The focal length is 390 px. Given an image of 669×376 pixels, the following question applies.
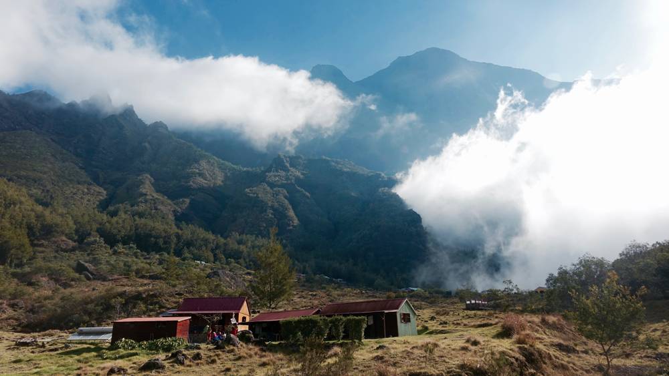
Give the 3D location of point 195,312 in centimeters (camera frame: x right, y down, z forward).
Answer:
(-1482, 1322, 4134)

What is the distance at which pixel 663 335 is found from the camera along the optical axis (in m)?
39.0

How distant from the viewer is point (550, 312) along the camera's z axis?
59250mm

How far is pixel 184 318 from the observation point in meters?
36.2

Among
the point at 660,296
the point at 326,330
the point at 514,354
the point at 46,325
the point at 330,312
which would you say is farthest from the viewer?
the point at 660,296

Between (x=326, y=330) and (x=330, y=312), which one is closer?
(x=326, y=330)

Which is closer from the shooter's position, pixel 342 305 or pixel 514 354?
pixel 514 354

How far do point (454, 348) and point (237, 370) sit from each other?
49.2ft

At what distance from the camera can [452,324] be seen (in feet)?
151

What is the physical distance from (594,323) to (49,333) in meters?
57.3

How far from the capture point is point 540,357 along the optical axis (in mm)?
27609

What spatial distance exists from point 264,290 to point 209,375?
37383mm

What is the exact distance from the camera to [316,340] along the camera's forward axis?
58.4 ft

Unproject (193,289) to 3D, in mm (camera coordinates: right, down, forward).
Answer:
(-25423, 18358, 70250)

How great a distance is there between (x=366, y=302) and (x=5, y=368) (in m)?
29.7

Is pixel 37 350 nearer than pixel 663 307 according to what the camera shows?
Yes

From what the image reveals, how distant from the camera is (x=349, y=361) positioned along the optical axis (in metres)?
19.1

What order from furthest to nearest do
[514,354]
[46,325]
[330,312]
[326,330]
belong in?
[46,325]
[330,312]
[326,330]
[514,354]

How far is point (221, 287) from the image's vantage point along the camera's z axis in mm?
79688

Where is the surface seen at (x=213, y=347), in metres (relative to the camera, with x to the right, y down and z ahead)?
(-9.64, 12.76, 31.06)

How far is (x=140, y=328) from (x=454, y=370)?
26.9m

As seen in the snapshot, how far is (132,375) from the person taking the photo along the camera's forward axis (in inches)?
906

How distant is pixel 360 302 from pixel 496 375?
70.2 ft
